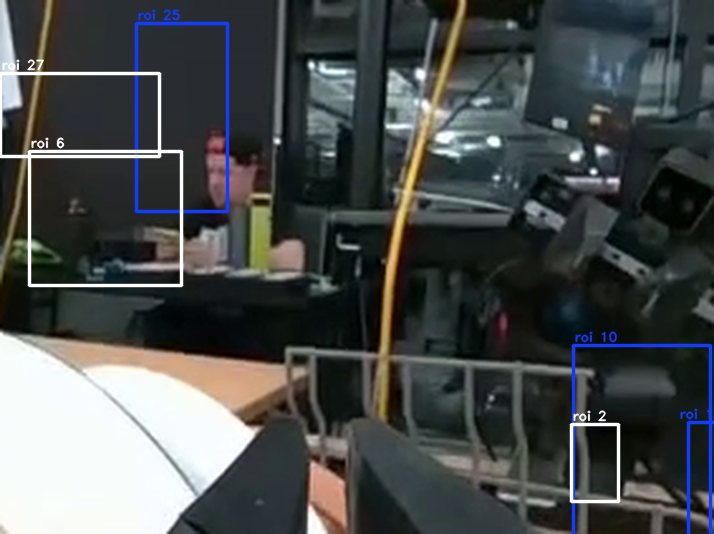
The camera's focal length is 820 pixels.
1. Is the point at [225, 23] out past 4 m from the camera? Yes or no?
No.
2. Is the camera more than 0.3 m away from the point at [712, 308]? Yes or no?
Yes.
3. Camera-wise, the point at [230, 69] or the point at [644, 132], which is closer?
point at [644, 132]
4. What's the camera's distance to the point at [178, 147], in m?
2.9
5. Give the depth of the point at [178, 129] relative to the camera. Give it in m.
2.9
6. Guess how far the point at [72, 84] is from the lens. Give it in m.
3.0
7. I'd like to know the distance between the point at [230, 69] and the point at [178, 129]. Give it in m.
0.3
